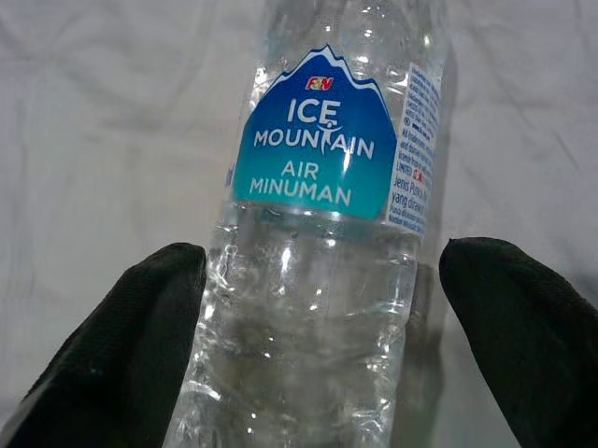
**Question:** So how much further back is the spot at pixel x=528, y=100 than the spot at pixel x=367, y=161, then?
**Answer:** about 5.6 cm

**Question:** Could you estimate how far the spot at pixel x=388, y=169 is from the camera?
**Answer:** about 9.6 cm

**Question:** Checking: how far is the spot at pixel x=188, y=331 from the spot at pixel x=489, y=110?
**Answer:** about 13.8 cm

